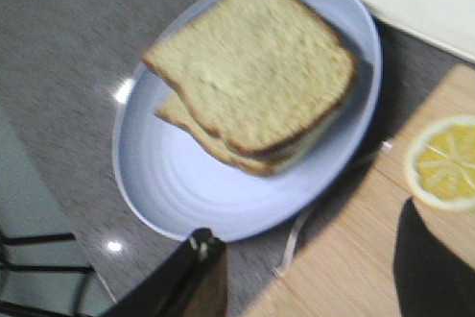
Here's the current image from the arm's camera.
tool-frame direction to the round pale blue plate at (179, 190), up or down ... down
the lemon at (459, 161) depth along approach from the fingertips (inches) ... 5.7
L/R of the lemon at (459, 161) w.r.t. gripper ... right
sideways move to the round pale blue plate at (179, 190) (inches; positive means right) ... -3.7
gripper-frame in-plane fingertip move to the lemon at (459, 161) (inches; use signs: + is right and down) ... [3.4, 1.6]
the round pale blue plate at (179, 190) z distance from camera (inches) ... 14.2
